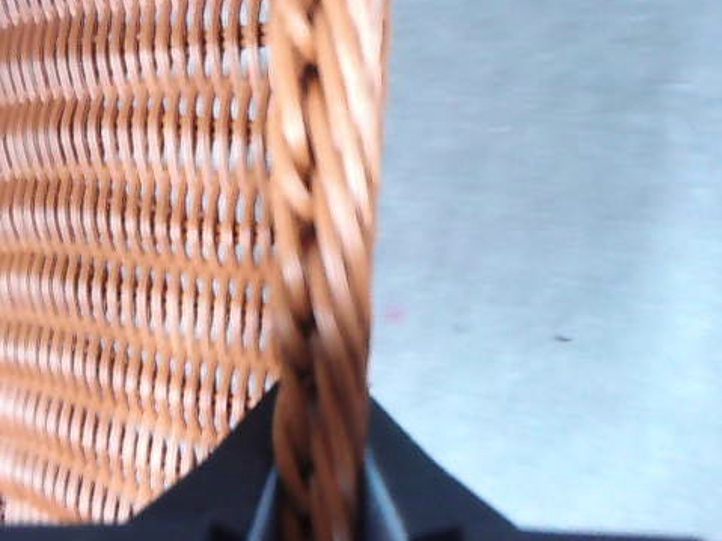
- the basket at pixel (x=134, y=207) or the pale grey table at pixel (x=585, y=207) nearer camera: The basket
- the spot at pixel (x=169, y=388) or the spot at pixel (x=388, y=532) nearer camera: The spot at pixel (x=388, y=532)
- the spot at pixel (x=124, y=136) or the spot at pixel (x=409, y=457) nearer camera: The spot at pixel (x=409, y=457)
- the spot at pixel (x=35, y=270) or the spot at pixel (x=220, y=241) nearer camera: The spot at pixel (x=220, y=241)
- depth at the spot at pixel (x=219, y=70): 18.4 centimeters
- point-to-point distance the pale grey table at pixel (x=585, y=207)–the basket at pixel (x=134, y=207): 25.9 centimeters
